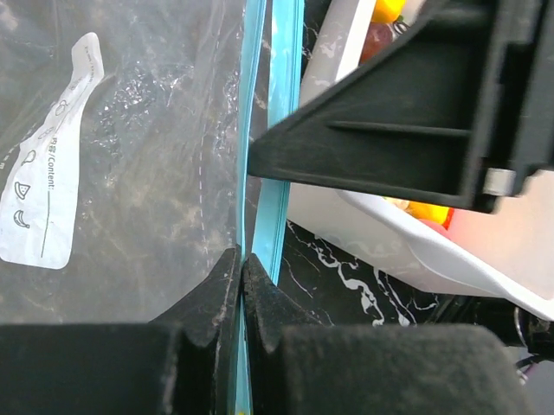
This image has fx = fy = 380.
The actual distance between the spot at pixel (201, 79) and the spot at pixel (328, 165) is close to 29.3 centimetres.
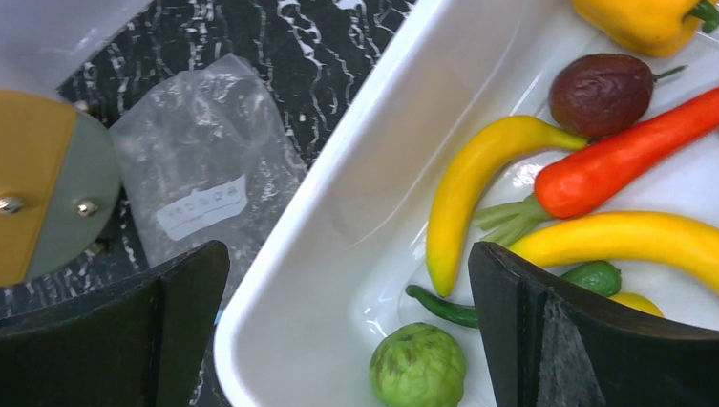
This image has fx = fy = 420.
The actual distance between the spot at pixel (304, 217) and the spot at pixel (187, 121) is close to 30.3 centimetres.
